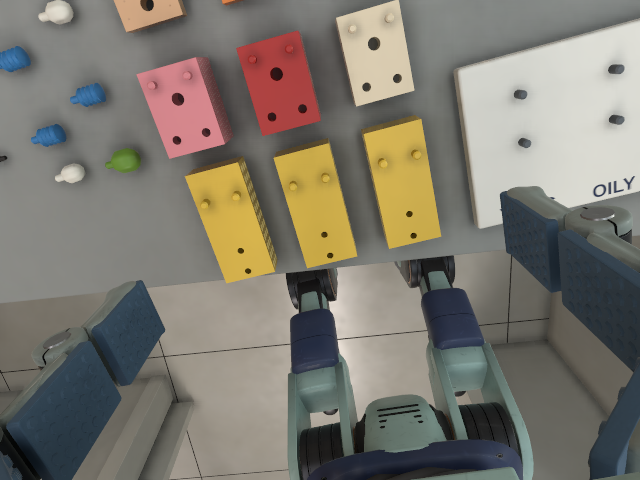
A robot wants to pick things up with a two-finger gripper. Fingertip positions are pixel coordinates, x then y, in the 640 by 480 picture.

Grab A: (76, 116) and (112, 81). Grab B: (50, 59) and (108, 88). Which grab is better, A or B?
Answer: A

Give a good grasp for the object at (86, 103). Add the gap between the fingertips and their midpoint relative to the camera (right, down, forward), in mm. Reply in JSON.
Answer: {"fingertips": [[80, 74], [99, 115]], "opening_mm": 39, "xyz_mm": [-220, -138, 420]}

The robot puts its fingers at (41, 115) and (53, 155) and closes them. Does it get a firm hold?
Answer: Yes

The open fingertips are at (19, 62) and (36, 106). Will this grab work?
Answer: No

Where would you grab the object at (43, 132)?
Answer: [[41, 115], [60, 154]]

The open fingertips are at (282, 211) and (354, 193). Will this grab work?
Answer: Yes

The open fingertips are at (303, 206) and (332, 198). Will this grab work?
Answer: No

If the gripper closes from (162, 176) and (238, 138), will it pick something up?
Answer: No

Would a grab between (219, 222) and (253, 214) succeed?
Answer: No

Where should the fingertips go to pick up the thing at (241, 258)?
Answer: [[202, 227], [271, 209]]

